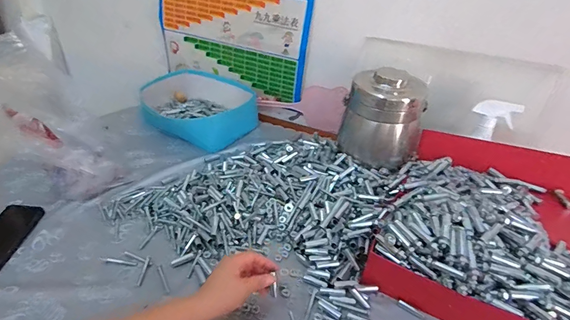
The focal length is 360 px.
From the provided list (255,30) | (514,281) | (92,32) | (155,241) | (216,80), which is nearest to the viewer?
(514,281)

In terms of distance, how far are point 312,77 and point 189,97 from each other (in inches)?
15.09

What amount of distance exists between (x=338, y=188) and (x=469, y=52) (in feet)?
1.475

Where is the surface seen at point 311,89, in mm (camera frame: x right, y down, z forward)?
(70, -192, 1016)

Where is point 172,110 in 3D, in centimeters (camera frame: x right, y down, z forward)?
(-31.2, -13.6, 98.9)

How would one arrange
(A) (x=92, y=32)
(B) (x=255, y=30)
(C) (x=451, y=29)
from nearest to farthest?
(C) (x=451, y=29) → (B) (x=255, y=30) → (A) (x=92, y=32)

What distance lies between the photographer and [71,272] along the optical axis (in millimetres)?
570

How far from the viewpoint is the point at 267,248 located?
65.9 cm

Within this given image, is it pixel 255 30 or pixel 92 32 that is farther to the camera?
pixel 92 32

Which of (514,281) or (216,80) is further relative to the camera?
(216,80)

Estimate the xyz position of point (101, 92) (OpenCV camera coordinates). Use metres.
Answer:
(-0.663, -0.243, 1.262)

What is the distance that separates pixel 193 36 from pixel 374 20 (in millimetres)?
503

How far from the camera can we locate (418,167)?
782 millimetres

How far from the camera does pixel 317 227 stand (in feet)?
2.166

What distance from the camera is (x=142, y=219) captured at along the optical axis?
68.1 cm

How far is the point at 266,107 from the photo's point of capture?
1067 millimetres

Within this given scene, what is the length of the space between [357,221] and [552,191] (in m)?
0.391

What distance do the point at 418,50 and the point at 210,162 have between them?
56.5 cm

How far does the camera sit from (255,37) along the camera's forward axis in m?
0.991

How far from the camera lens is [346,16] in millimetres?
913

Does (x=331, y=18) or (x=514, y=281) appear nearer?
(x=514, y=281)

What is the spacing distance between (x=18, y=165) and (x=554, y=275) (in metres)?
0.989

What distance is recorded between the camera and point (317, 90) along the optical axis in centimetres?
101.6
